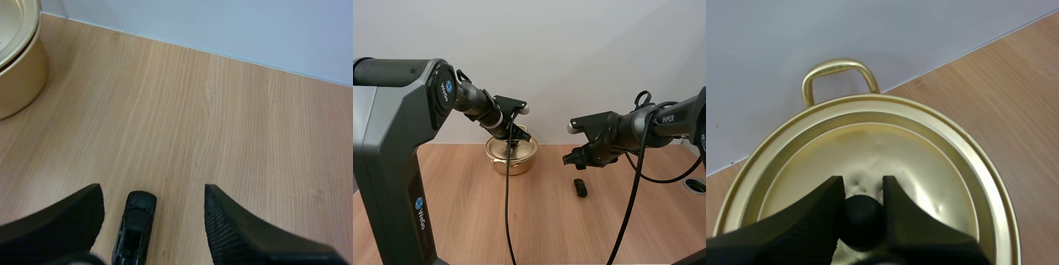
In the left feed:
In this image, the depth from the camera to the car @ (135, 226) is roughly 7 inches.
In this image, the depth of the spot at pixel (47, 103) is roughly 9 inches.
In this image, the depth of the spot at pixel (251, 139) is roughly 10 inches.
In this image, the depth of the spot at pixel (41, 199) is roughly 8 inches.
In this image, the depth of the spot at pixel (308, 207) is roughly 9 inches.
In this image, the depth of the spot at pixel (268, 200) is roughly 9 inches.
